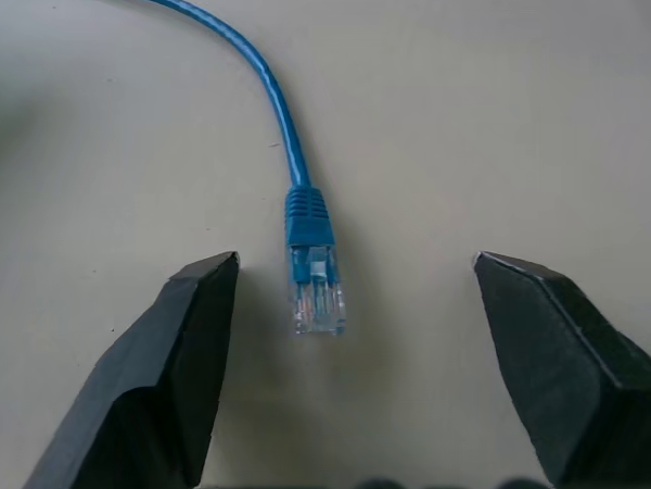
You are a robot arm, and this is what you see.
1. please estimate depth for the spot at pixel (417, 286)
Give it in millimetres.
105
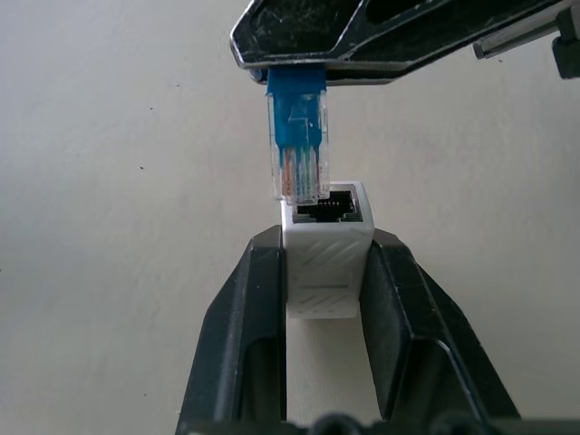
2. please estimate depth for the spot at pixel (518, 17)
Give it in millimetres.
62
